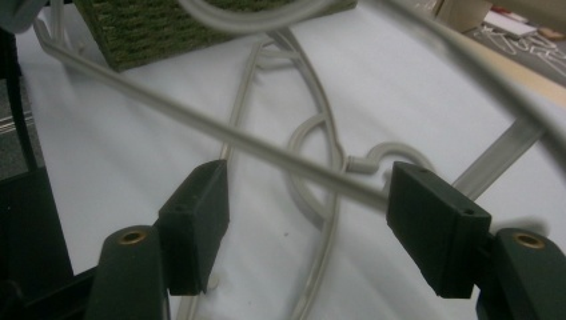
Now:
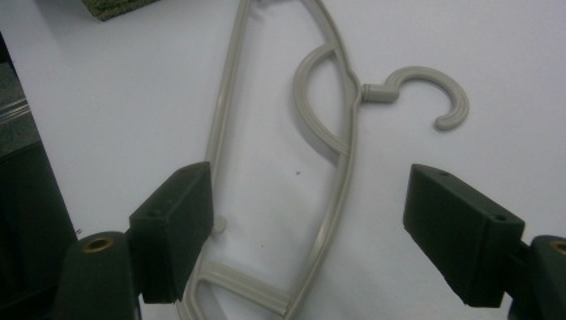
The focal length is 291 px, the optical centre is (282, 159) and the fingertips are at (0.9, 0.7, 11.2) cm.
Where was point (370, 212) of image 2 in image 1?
[348, 276]
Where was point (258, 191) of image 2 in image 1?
[249, 249]
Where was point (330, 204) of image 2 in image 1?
[315, 262]
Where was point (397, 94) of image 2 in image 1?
[377, 166]
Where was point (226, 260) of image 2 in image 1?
[215, 315]
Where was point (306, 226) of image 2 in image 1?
[291, 284]
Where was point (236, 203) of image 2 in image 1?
[228, 259]
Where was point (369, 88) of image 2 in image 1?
[353, 160]
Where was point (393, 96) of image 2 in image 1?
[373, 168]
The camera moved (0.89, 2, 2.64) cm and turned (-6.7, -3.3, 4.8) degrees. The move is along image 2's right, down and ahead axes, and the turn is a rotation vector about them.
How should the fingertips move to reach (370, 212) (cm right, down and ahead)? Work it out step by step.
Same point in image 1: (348, 276)
Lens distortion: small
Corrected for the turn = (348, 276) rotated by (6.7, 3.3, -4.8) degrees = (371, 233)
Parallax in y = 233 − 212 = 21 px
Pixels from centre = 233 − 159 = 74 px
Depth = (focal length × move down − pixels from centre × move ahead) ÷ parallax = (291 × 2 − 74 × 2.64) ÷ 21 = (582 − 195.36) ÷ 21 = 386.64 ÷ 21 = 18.4 cm
Right of the camera = (x − centre x) × depth ÷ focal length = (370 − 282) × 18.4 ÷ 291 = 5.6 cm
Down from the camera = (y − centre y) × depth ÷ focal length = (212 − 159) × 18.4 ÷ 291 = 3.4 cm
From the fingertips = (right, down, depth) − fingertips = (5.6, 3.4, 18.4) − (0.9, 0.7, 11.2) = (4.7, 2.7, 7.2) cm
Between the fingers? no
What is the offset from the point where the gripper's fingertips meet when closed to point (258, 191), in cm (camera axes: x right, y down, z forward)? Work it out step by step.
Same point in image 1: (249, 249)
Lens distortion: small
Corrected for the turn = (249, 249) rotated by (6.7, 3.3, -4.8) degrees = (273, 214)
Parallax in y = 214 − 191 = 23 px
Pixels from centre = 214 − 159 = 55 px
Depth = (focal length × move down − pixels from centre × move ahead) ÷ parallax = (291 × 2 − 55 × 2.64) ÷ 23 = (582 − 145.2) ÷ 23 = 436.8 ÷ 23 = 19.0 cm
Right of the camera = (x − centre x) × depth ÷ focal length = (258 − 282) × 19.0 ÷ 291 = -1.6 cm
Down from the camera = (y − centre y) × depth ÷ focal length = (191 − 159) × 19.0 ÷ 291 = 2.1 cm
From the fingertips = (right, down, depth) − fingertips = (-1.6, 2.1, 19.0) − (0.9, 0.7, 11.2) = (-2.5, 1.4, 7.8) cm
Between the fingers? no
